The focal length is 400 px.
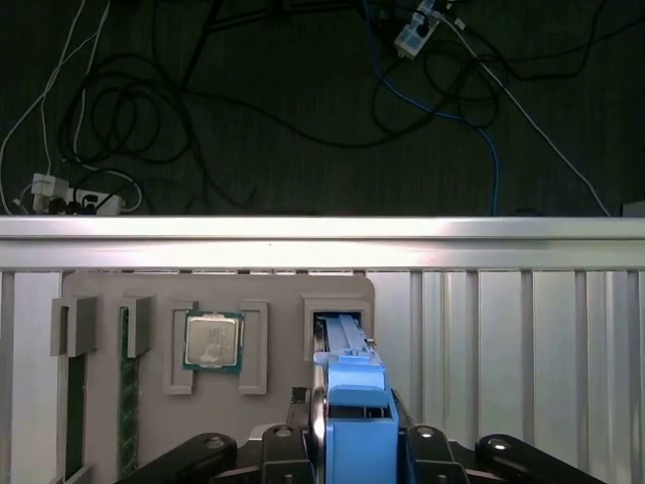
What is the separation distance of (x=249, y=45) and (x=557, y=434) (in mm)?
1165

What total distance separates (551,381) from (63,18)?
4.721 feet

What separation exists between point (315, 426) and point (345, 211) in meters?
1.016

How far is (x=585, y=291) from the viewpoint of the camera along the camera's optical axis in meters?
0.277

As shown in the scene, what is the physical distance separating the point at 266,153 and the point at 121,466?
3.168 feet

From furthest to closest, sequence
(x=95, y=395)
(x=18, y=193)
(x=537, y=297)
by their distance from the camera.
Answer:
(x=18, y=193) → (x=537, y=297) → (x=95, y=395)

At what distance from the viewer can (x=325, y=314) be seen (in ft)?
0.764

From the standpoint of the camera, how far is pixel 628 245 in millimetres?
280

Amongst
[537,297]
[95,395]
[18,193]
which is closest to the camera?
[95,395]

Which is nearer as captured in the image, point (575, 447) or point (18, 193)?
point (575, 447)

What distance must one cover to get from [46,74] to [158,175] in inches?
17.09

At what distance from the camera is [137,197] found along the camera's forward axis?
3.624 feet

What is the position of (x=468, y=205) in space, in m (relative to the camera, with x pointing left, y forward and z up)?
(-0.417, 1.138, 0.120)

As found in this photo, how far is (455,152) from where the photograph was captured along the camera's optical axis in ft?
3.741

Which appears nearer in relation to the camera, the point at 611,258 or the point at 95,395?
the point at 95,395

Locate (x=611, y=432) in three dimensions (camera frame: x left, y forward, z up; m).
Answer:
(-0.201, 0.274, -0.129)

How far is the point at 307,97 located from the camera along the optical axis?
1127 mm

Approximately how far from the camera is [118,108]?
3.650 feet

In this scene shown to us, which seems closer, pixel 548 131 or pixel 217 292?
pixel 217 292

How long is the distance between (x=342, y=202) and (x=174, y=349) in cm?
90.4

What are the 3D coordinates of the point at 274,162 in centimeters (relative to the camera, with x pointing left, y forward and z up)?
(13.4, 111.7, 23.6)

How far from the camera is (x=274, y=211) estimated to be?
3.649ft

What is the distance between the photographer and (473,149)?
1142 mm
